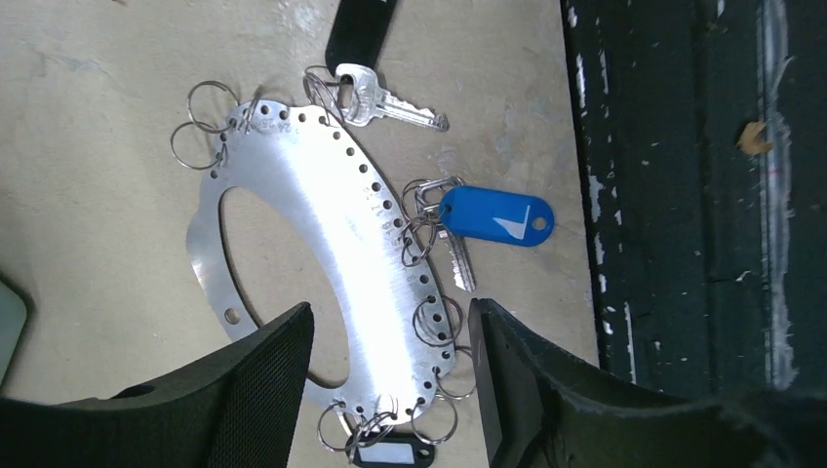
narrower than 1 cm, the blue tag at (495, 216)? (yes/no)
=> No
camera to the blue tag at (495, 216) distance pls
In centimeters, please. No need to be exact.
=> Roughly 18 cm
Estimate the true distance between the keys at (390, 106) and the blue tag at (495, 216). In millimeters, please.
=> Roughly 66 mm
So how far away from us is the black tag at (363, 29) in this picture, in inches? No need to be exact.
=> Roughly 7 in
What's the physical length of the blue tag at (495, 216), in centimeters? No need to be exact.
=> Roughly 5 cm
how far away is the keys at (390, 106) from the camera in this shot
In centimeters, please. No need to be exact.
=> Roughly 18 cm
